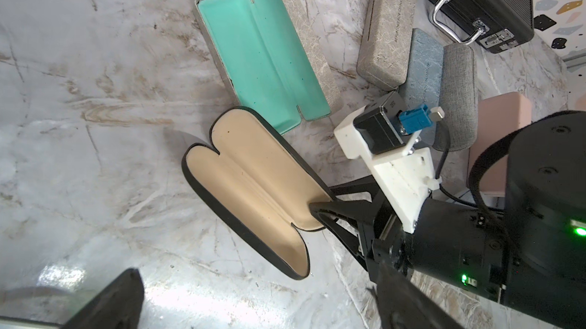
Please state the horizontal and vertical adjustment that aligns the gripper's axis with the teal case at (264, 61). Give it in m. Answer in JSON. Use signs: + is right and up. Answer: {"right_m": 0.007, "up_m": 0.032}
